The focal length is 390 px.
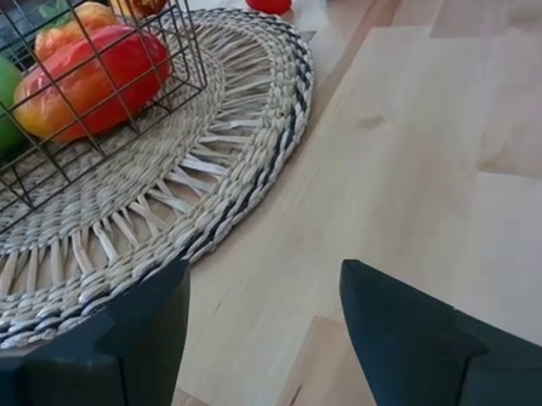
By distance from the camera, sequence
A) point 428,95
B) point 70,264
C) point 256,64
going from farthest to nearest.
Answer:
point 256,64
point 428,95
point 70,264

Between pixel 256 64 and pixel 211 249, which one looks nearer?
pixel 211 249

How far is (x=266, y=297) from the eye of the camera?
16.4cm

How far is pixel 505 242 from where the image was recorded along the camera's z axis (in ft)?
0.525

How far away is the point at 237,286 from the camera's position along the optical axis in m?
0.171

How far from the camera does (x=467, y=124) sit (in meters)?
0.210

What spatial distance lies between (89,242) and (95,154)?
83 millimetres

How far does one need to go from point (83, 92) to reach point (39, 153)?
0.237 ft

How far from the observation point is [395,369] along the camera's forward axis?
3.15 inches

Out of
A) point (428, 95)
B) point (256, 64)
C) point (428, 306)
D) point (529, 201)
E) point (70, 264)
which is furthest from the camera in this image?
point (256, 64)

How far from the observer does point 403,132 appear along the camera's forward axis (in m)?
0.216

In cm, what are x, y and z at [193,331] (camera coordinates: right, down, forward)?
(-3.2, 5.3, 16.0)

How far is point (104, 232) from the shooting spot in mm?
209

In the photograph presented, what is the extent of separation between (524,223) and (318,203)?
0.083m

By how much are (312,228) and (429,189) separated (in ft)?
0.182

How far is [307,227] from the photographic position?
7.31 inches

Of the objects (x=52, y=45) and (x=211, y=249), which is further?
(x=52, y=45)

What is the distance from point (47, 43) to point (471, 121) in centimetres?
27.6

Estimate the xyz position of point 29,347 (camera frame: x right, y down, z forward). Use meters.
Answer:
(-0.111, 0.066, 0.167)

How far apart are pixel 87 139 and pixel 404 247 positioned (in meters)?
0.231

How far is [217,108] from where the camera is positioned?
0.866 ft

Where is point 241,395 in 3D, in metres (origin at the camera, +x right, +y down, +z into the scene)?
(-0.011, 0.069, 0.138)
